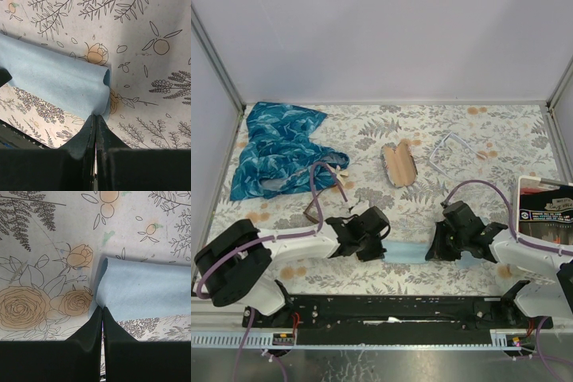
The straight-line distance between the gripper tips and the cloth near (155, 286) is 5.3 centimeters.
